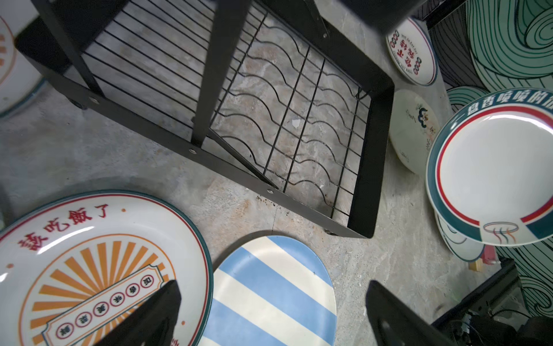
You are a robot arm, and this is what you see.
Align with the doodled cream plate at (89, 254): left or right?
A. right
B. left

B

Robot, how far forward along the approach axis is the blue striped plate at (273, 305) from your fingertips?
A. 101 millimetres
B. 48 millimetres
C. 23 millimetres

A

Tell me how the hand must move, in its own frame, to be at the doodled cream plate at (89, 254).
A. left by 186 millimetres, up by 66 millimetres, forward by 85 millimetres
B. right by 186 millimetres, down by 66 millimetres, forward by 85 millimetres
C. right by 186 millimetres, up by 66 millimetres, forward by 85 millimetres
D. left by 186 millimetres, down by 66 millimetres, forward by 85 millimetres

D

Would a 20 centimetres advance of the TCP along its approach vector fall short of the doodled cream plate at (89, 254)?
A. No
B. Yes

A

